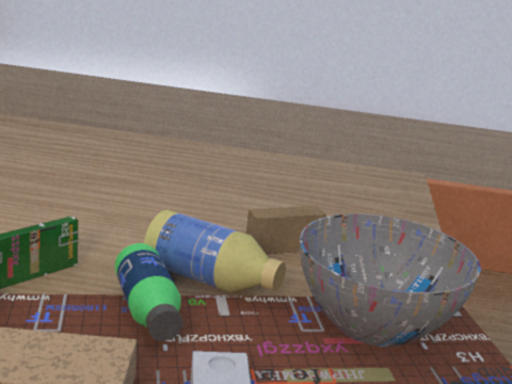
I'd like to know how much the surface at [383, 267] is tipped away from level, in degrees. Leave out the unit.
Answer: 57
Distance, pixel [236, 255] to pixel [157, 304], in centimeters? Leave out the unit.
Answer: 10.8
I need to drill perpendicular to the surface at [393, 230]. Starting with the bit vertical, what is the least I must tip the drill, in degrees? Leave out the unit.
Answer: 79
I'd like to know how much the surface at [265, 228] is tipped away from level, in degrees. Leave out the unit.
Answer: 90
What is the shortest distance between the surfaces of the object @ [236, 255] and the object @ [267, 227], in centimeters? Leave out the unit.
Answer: 5.2
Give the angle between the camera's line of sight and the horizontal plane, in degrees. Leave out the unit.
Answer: 21
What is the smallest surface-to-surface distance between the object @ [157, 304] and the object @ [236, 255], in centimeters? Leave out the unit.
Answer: 0.6
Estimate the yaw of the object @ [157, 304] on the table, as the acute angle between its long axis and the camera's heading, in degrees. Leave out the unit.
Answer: 23
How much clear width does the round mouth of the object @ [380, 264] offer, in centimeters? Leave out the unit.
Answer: 16.7
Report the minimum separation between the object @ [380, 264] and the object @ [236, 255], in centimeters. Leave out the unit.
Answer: 2.1
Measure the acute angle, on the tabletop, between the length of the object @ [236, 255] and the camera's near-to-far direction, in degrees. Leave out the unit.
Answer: 65
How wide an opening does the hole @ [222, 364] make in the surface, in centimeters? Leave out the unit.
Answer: 2.2
